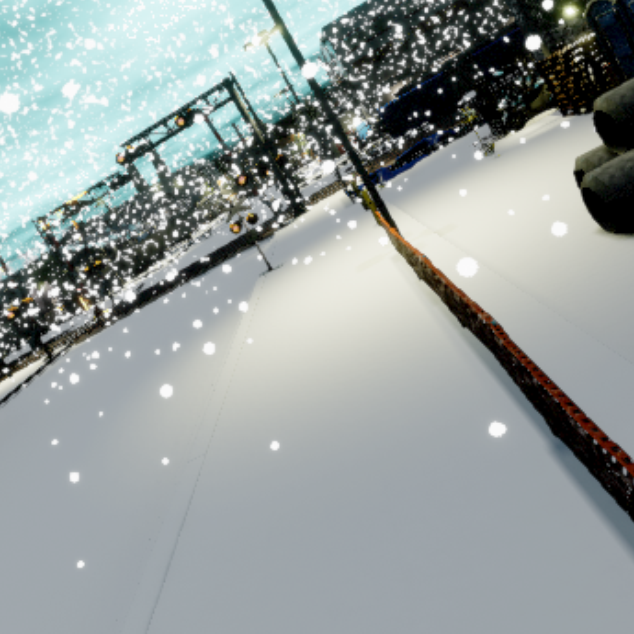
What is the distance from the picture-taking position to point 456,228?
13.8m

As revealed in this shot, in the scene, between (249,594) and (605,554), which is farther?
(249,594)

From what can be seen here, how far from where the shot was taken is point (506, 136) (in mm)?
21904

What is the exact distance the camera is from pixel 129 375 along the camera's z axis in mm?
18511

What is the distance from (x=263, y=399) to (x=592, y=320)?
4867 millimetres

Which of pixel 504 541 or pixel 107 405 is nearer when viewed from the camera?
pixel 504 541

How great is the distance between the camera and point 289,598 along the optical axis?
519 centimetres

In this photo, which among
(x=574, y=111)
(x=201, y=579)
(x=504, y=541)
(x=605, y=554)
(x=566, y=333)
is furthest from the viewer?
(x=574, y=111)

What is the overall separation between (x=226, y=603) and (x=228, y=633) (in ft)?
1.21

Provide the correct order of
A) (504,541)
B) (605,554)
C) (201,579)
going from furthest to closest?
(201,579), (504,541), (605,554)

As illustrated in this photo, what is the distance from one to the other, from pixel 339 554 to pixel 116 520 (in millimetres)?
4940

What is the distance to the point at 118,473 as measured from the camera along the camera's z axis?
1084cm

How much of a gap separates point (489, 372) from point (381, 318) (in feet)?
11.7

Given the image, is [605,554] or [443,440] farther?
[443,440]

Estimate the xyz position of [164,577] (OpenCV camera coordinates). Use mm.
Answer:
(-1631, 2677, 6371)

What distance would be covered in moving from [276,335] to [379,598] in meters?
8.35

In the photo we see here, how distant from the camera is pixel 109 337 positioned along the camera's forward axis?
101 ft

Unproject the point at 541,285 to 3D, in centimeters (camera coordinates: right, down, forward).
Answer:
(305, -50, 865)

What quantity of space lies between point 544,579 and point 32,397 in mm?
25409

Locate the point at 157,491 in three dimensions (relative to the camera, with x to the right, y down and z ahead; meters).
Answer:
(-2.51, 2.64, 9.22)

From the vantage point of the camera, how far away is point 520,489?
500 centimetres

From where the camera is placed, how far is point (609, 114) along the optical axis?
9.43m

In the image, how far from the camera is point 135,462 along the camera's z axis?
1094 centimetres
